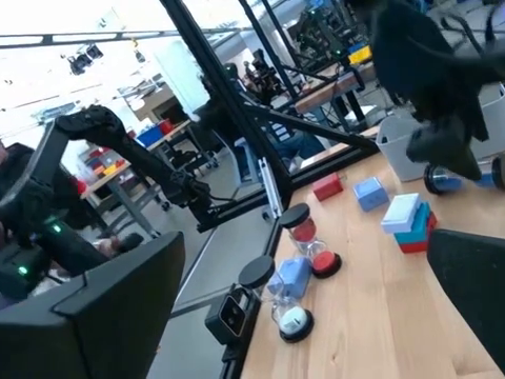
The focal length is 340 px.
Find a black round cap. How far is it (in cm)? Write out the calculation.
Pixel: (293, 217)
Edge pixels: (279, 223), (309, 209)
Size in pixels = sqrt((309 - 279)**2 + (223 - 209)**2) = 33 px
True size ~ 4.8 cm
Distance from the camera = focal length * true size / size in pixels = 340 * 4.8 / 33 = 49.5 cm
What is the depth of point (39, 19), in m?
3.54
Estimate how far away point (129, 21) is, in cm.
438.3
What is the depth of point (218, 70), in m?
0.73
